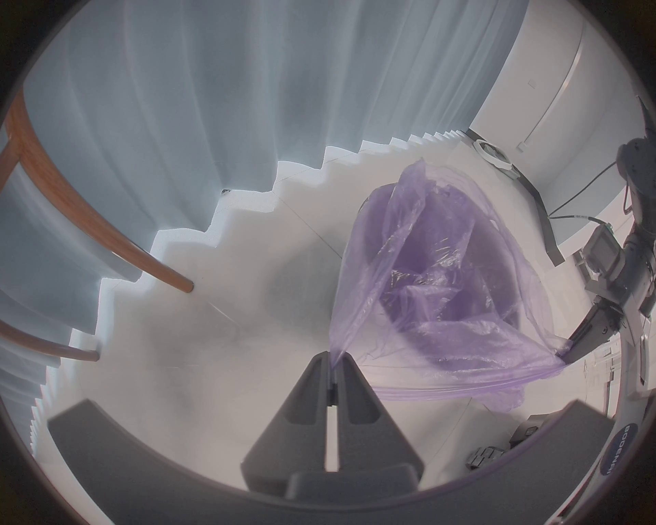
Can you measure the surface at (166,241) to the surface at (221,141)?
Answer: 30.9cm
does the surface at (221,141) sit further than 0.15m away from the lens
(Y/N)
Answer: Y
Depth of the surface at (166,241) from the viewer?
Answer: 38.3cm
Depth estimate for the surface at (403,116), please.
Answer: 62.1cm
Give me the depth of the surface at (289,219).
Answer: 45.4cm
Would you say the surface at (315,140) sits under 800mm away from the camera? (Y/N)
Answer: Y
